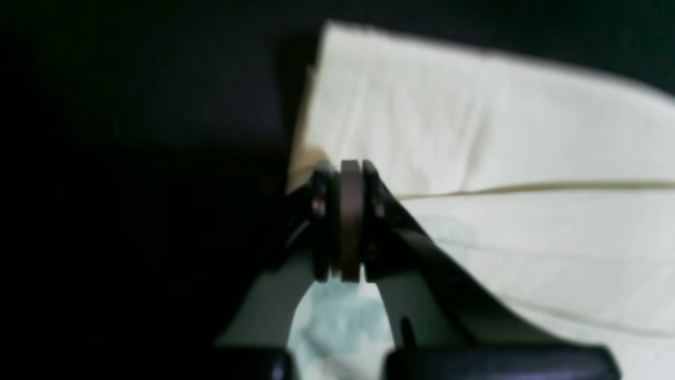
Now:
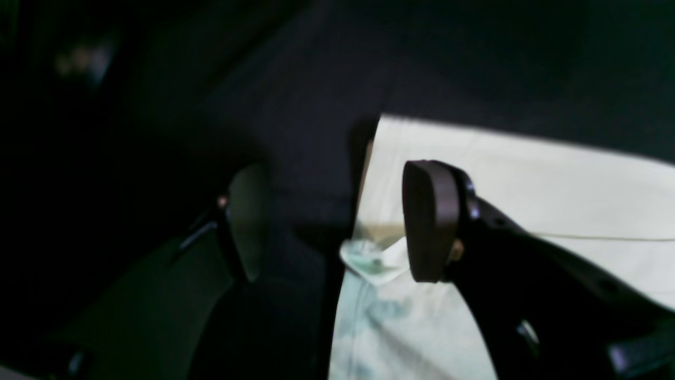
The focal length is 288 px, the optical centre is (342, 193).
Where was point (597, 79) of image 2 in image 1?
out of view
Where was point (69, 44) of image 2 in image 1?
out of view
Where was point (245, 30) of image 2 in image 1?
out of view
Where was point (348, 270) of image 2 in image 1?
hidden
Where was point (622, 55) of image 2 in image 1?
out of view
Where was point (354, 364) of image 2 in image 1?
out of view
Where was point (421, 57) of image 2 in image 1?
out of view
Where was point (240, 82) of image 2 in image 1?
out of view
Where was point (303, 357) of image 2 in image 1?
out of view
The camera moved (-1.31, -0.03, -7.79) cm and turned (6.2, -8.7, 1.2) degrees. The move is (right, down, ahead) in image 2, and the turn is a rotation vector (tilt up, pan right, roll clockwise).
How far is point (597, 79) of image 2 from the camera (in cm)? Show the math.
Match in image 1: out of view, so can't triangulate
Depth by eye: about 18.2 cm
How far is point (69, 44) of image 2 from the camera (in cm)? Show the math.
Match in image 1: out of view, so can't triangulate
Depth by eye: about 24.7 cm
